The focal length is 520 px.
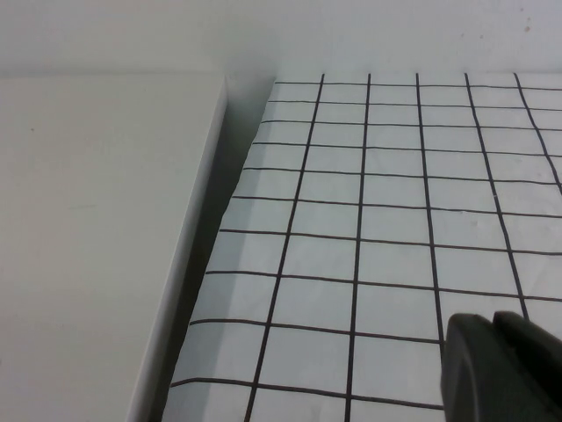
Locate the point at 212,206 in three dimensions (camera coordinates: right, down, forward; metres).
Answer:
(-0.064, -0.006, 0.478)

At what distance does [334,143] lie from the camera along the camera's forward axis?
17.08 inches

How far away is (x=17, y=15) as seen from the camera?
50.5 cm

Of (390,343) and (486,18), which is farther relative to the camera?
(486,18)

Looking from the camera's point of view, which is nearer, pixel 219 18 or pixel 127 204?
pixel 127 204

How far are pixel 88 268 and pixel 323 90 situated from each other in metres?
0.28

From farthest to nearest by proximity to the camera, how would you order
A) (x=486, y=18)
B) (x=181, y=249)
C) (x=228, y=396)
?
(x=486, y=18) → (x=181, y=249) → (x=228, y=396)

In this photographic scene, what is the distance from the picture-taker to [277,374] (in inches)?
10.73

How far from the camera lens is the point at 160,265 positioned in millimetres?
329

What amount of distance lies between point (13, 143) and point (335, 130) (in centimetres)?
27.2

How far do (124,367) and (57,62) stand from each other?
1.258 feet

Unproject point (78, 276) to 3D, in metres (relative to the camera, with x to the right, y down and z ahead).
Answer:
(-0.125, 0.039, 0.325)

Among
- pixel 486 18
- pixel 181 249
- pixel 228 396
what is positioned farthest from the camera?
pixel 486 18

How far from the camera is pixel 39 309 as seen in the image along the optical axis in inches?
12.03

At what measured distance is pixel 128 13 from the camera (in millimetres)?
496

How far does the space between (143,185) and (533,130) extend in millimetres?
320

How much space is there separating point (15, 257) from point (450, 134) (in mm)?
339

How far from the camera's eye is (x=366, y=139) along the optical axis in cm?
43.7

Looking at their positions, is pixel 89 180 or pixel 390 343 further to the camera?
pixel 89 180

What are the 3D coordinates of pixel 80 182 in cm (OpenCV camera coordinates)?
(-15.3, -2.3, 40.2)

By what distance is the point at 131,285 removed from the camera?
1.039 feet

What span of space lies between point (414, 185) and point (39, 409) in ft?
0.91

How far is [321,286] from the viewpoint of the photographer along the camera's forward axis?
12.50 inches
